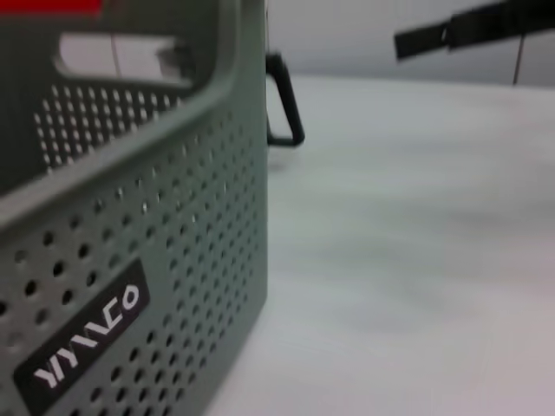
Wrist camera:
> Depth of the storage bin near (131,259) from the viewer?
0.184m.
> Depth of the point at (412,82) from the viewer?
0.782m.
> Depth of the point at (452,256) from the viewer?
0.386m.
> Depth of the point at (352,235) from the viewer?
0.418m.
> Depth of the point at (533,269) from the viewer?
0.368m.
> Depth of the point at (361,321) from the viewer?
0.328m.
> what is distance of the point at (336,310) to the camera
0.339m.
